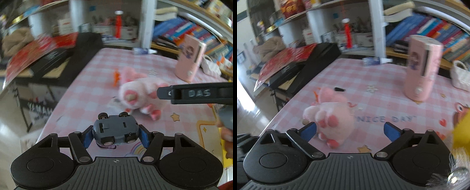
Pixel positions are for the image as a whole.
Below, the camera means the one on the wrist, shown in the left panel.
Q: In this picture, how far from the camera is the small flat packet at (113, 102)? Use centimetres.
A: 24.3 cm
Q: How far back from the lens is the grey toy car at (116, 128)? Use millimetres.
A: 119 mm
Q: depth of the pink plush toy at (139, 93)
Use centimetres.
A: 20.1 cm
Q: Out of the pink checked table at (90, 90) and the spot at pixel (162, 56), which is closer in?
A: the pink checked table at (90, 90)
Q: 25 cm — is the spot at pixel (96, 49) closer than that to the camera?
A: no
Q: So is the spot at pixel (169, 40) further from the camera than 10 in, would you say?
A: yes
